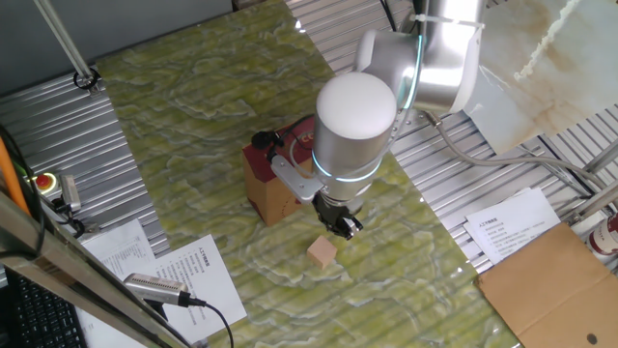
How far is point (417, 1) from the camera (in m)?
0.94
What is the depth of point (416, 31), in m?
0.99
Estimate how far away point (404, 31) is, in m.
1.02
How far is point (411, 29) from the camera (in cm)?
100.0
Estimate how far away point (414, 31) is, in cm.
99.6
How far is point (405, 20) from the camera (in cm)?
102.7
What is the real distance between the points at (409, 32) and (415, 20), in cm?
3.2
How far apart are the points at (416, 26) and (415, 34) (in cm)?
1.8
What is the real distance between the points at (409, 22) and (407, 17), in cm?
2.3
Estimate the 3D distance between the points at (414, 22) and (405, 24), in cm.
3.9
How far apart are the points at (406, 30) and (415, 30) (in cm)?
3.1
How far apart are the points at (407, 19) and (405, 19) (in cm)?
1.3
